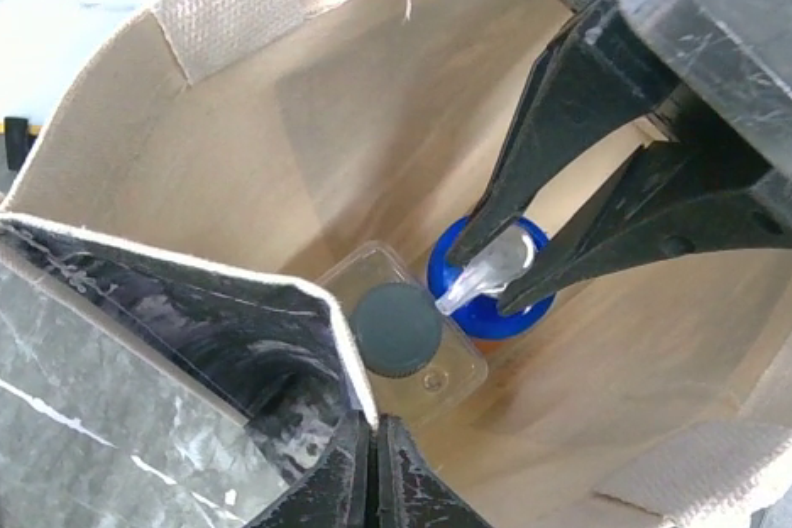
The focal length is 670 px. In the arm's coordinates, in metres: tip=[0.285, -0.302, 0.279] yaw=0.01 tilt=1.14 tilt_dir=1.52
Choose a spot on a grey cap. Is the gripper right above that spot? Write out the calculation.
Grey cap: at (396, 324)
Going straight down, the gripper lands at: (334, 491)
Gap right in the picture ≈ 0.014 m
Gap up in the picture ≈ 0.052 m
Picture right, in the arm's axes = (cos(yaw), sin(yaw)) = (cos(0.01), sin(0.01)) = (1.000, 0.010)
Picture up, in the arm's axes = (-sin(yaw), cos(yaw)) = (-0.010, 1.000)
Move = gap right × picture right + gap up × picture up = 0.014 × (1.000, 0.010) + 0.052 × (-0.010, 1.000) = (0.013, 0.052) m
Target = tip + move = (0.285, -0.302) + (0.013, 0.052) = (0.298, -0.250) m
Distance to move = √(0.013² + 0.052²) = 0.054 m
Lined up (within 0.02 m)? 0.054 ≥ 0.02, so no
